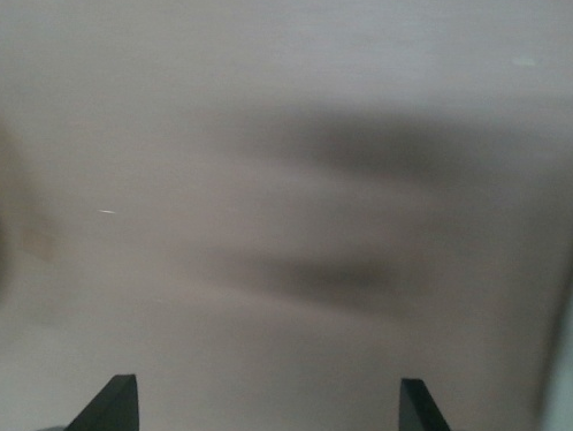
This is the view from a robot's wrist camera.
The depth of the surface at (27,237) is 0.35 m.
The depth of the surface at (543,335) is 0.28 m.
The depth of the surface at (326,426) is 0.34 m.
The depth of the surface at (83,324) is 0.36 m.
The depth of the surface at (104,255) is 0.34 m.
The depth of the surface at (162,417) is 0.37 m.
